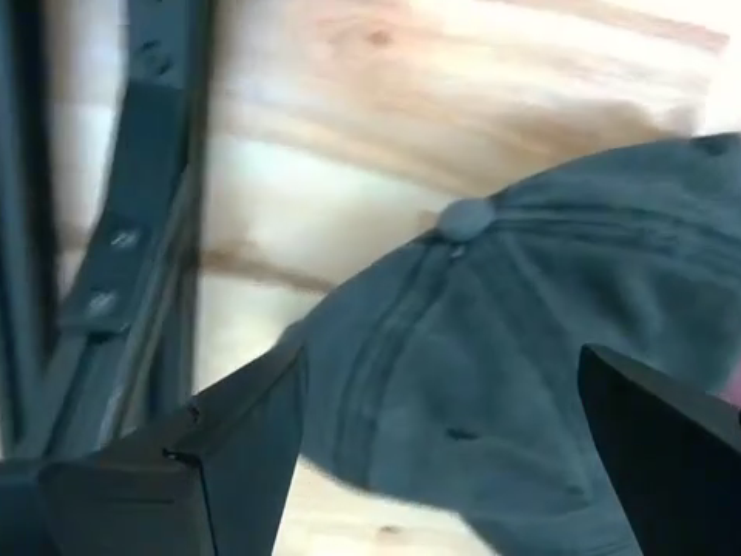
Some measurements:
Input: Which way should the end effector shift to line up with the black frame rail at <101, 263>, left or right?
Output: left
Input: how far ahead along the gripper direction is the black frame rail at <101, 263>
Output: 44 mm
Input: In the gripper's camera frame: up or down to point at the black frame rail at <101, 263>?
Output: up
